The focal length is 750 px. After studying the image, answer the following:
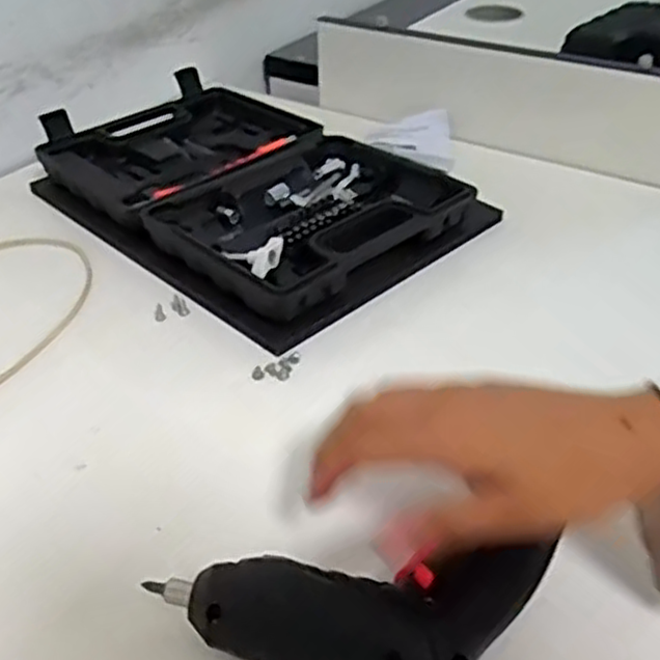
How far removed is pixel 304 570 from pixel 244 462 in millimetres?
109

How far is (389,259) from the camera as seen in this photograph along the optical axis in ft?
1.751

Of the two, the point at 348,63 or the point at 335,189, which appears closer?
the point at 335,189

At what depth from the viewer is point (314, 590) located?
30.0 centimetres

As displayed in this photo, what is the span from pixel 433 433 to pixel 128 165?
1.515 feet

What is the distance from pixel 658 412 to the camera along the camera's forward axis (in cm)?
29.8

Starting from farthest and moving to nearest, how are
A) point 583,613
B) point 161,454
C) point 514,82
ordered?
point 514,82, point 161,454, point 583,613

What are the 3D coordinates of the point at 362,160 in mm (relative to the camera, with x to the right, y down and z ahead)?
(28, -146, 646)

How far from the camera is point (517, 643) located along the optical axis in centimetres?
32.2

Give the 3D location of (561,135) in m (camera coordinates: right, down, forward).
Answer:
(0.211, -0.177, 0.686)

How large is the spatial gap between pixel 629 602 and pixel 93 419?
0.300 meters

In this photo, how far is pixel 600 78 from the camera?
0.645 meters

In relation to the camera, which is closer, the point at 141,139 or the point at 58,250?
the point at 58,250

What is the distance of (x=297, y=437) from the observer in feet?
1.389

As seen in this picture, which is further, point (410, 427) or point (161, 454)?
point (161, 454)

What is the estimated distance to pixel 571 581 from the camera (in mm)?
345

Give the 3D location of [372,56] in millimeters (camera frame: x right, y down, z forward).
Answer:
(41, -271, 745)

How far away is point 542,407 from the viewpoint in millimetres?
309

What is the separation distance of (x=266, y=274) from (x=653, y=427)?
0.918ft

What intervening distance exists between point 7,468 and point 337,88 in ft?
1.786

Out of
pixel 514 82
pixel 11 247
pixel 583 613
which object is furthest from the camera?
pixel 514 82

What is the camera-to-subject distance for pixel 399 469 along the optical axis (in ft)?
1.025

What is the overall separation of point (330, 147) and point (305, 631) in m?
0.466
